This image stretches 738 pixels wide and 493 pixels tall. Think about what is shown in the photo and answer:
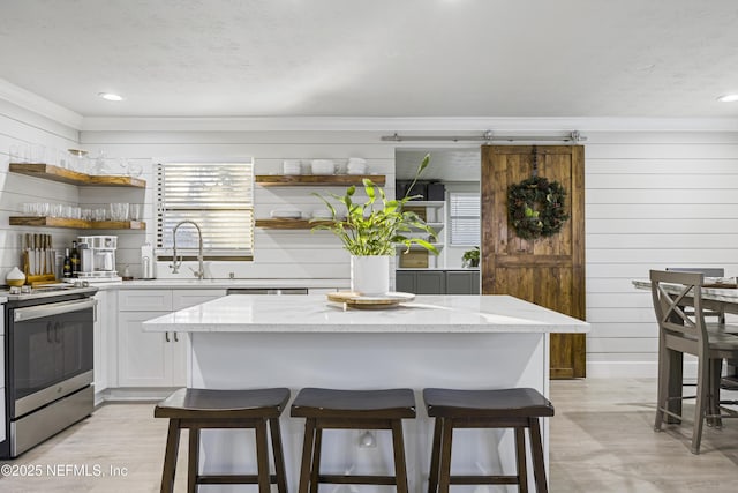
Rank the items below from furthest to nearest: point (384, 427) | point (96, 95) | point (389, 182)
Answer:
point (389, 182) → point (96, 95) → point (384, 427)

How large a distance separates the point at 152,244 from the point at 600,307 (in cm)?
432

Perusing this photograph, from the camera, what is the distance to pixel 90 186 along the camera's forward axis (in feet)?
16.4

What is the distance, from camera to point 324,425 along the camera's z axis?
1884 millimetres

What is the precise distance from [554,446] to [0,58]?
4248mm

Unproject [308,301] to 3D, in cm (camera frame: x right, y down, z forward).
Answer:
(-32, 29, 279)

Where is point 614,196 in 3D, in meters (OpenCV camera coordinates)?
(2.37, -0.48, 5.14)

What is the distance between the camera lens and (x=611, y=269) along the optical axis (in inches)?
202

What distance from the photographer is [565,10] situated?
2.74 meters

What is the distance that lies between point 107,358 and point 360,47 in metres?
3.12

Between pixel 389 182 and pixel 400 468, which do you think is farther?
pixel 389 182

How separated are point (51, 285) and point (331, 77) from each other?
8.21 ft

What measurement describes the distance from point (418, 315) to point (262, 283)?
100 inches

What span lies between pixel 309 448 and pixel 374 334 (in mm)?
561

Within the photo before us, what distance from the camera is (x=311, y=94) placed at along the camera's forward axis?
165 inches

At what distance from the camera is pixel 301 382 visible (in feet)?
7.49

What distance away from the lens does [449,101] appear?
443 cm

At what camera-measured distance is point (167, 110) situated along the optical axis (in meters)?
4.70

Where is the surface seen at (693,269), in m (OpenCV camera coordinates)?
(2.75, 0.20, 4.51)

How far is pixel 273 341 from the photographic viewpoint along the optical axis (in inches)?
89.7

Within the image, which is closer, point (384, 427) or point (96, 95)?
point (384, 427)

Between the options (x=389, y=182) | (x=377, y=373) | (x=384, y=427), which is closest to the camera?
(x=384, y=427)
